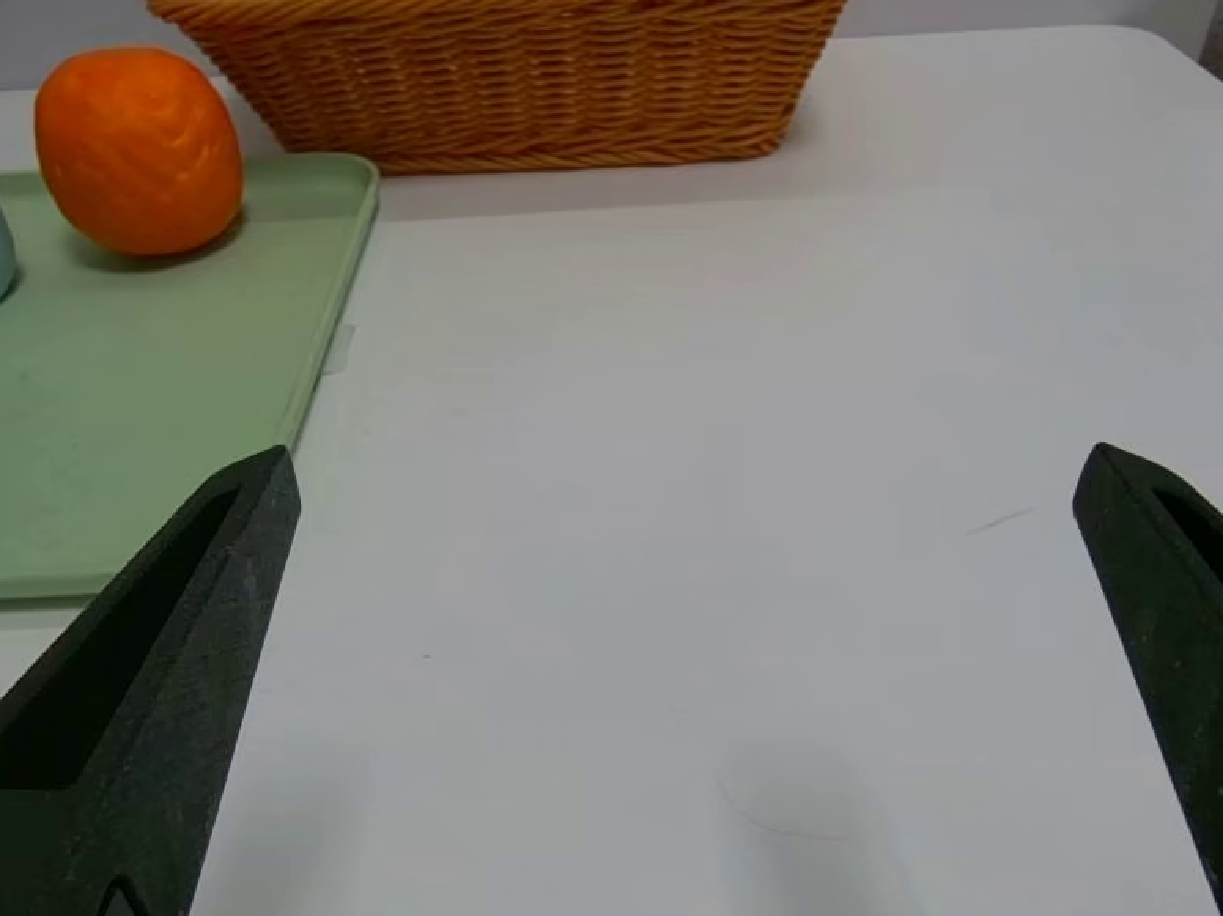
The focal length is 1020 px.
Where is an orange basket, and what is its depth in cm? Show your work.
Location: (517, 51)
Endpoints: (213, 62), (816, 62)
Apparent span = 816 - 213 = 603 px
Actual span ≈ 24.5 cm
Depth = focal length × actual span / apparent span = 1020 × 24.5 / 603 = 41.4 cm
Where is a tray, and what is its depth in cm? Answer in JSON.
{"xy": [99, 391], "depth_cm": 33.7}
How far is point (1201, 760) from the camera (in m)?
0.093
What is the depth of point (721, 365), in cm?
33.1
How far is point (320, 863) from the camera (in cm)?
20.8
